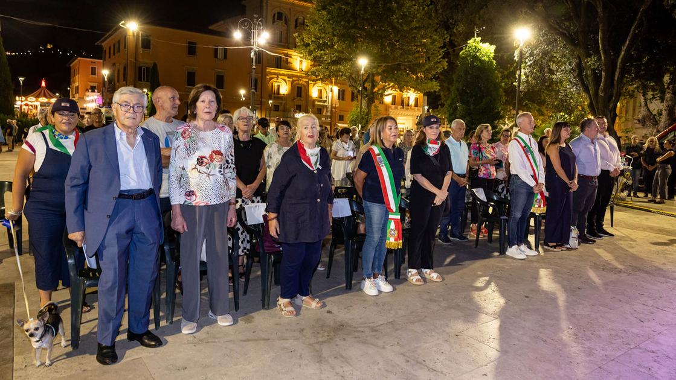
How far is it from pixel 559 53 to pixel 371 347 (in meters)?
20.2

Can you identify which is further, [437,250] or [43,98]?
[43,98]

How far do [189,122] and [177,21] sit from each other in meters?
50.1

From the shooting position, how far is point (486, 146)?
868cm

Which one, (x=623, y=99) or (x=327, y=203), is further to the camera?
(x=623, y=99)

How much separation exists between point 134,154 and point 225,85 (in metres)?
48.9

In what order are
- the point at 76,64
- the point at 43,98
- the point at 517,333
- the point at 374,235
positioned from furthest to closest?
1. the point at 76,64
2. the point at 43,98
3. the point at 374,235
4. the point at 517,333

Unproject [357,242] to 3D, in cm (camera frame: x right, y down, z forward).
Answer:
(23, 60, 561)

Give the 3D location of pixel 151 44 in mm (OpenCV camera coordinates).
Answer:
(-17872, -13955, 47062)

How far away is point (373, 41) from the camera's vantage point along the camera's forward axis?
93.0 ft

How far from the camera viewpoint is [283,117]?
5316cm

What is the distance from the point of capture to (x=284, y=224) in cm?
455

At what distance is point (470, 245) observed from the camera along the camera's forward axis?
7867mm

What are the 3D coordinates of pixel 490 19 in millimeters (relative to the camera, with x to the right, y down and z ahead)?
(6609, -7406, 21188)

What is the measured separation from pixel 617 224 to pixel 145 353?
9.79 meters

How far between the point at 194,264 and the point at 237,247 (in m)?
0.65

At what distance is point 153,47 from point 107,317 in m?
48.5

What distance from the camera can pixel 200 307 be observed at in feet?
15.8

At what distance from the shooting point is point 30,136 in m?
4.39

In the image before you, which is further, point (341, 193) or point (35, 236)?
point (341, 193)

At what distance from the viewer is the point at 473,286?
5703 millimetres

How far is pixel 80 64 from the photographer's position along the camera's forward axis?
226 ft

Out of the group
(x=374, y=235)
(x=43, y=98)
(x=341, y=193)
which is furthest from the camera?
(x=43, y=98)
